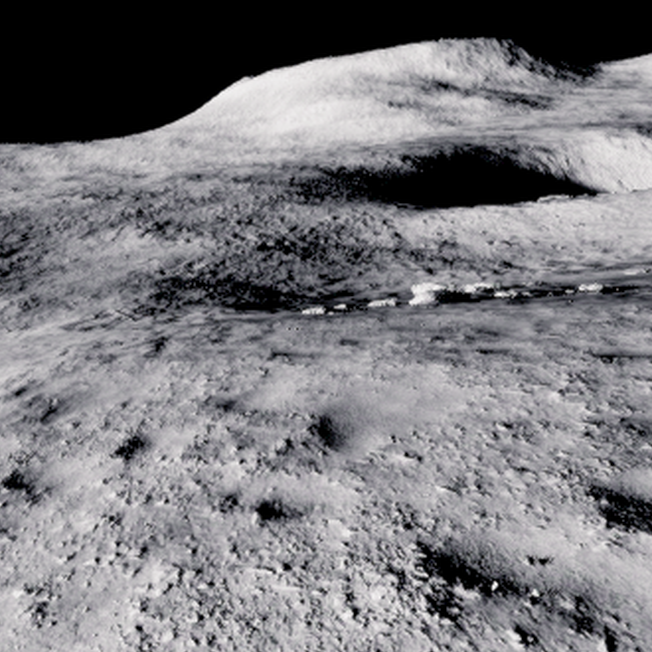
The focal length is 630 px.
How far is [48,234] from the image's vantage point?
208 feet

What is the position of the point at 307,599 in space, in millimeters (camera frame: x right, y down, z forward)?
(-117, 1304, 3299)

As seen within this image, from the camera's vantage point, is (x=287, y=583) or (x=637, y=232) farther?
(x=637, y=232)

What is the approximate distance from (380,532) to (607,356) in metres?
3.93

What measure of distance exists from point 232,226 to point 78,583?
60222 millimetres

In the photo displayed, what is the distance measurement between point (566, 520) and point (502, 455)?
94 cm

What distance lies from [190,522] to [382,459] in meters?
1.43

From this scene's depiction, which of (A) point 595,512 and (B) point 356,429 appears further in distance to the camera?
(B) point 356,429

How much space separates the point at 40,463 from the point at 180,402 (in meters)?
1.72

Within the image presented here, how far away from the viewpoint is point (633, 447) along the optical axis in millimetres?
4501

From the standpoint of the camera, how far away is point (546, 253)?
4013 cm

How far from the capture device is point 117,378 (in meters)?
9.04

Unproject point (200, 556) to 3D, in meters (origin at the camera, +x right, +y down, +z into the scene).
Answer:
(-0.76, 1.33, 3.87)

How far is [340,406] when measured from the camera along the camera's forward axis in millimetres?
6199

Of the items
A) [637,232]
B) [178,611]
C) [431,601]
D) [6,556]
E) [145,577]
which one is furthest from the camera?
[637,232]

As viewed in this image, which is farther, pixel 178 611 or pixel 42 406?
pixel 42 406

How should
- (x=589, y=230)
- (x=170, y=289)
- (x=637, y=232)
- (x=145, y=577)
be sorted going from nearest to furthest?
(x=145, y=577), (x=170, y=289), (x=637, y=232), (x=589, y=230)

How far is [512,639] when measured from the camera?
112 inches

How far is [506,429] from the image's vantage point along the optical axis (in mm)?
5079

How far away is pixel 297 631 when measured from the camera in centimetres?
308

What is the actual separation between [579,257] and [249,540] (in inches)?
1420

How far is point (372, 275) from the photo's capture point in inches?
1519

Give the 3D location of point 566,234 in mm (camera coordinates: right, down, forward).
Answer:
(16143, -6562, 45011)
